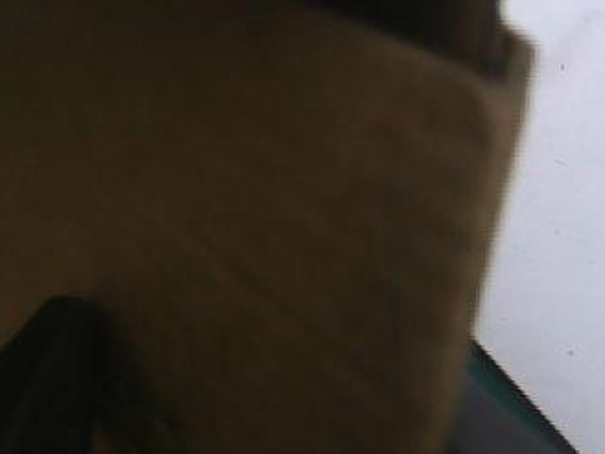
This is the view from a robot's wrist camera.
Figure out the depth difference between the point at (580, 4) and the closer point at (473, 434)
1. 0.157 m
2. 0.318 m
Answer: 1.
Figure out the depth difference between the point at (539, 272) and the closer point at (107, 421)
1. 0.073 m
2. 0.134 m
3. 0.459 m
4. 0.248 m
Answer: 2.
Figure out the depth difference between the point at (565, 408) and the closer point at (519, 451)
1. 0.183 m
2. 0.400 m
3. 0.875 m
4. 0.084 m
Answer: 1.
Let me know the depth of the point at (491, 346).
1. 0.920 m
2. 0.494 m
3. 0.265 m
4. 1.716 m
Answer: 3.
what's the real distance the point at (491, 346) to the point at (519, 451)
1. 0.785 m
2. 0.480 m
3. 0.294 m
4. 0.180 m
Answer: 4.
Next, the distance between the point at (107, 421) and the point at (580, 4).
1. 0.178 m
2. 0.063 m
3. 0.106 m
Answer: 1.
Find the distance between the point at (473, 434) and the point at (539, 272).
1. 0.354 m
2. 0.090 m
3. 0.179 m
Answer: 3.
